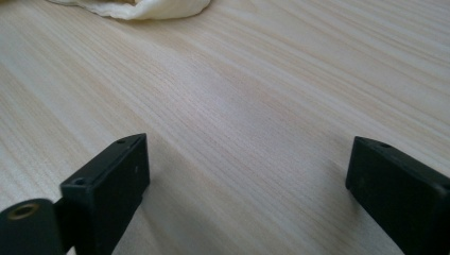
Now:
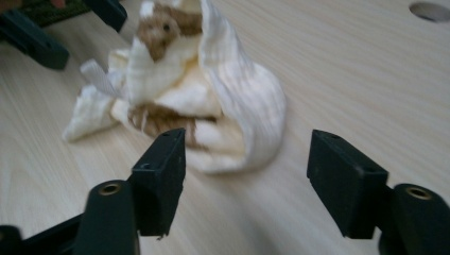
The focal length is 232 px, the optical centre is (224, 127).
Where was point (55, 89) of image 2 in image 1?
out of view
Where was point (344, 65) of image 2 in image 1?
out of view
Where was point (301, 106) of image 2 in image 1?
out of view
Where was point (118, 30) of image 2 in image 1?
out of view
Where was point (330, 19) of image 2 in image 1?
out of view
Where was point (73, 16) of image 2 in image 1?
out of view
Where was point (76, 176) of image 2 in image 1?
out of view
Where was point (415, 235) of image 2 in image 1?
on the gripper
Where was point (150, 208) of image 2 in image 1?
on the gripper
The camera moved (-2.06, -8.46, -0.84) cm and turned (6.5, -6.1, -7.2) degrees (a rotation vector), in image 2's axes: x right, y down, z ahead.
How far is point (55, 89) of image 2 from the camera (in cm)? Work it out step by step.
In image 1: out of view, so can't triangulate
Depth ≈ 22.1 cm
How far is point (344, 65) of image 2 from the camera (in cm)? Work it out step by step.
In image 1: out of view, so can't triangulate
Depth ≈ 22.7 cm
